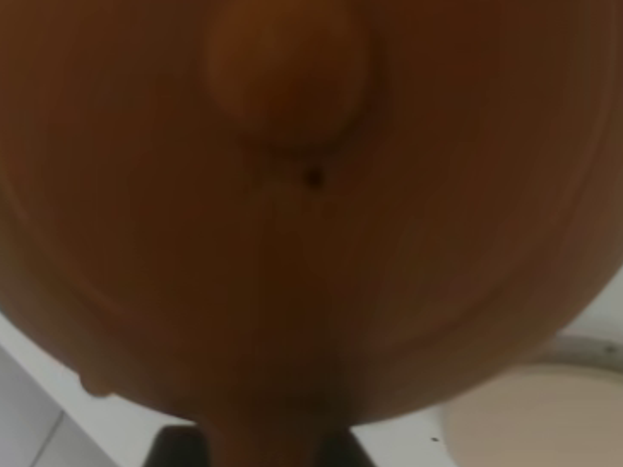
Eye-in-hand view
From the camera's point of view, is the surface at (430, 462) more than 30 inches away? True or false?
False

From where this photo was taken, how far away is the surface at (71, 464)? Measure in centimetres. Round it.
45 centimetres

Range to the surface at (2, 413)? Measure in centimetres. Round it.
43 centimetres

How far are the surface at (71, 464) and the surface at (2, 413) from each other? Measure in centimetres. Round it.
4 centimetres

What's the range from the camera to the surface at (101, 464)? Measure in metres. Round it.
0.46 metres

